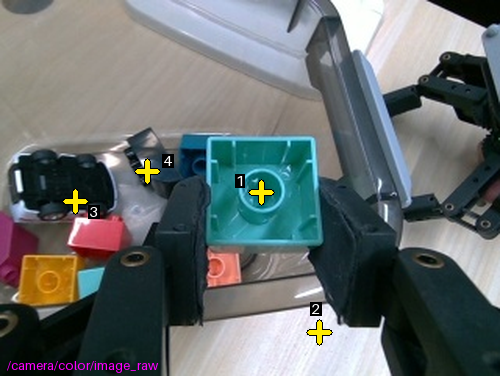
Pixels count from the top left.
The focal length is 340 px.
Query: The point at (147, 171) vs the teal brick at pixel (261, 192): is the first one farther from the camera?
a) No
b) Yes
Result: b) Yes
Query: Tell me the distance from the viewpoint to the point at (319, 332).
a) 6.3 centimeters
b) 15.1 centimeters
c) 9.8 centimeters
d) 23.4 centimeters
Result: d) 23.4 centimeters
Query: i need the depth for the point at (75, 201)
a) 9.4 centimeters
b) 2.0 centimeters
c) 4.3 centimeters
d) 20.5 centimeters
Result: d) 20.5 centimeters
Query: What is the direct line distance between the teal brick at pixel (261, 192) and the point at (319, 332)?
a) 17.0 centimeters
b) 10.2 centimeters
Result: a) 17.0 centimeters
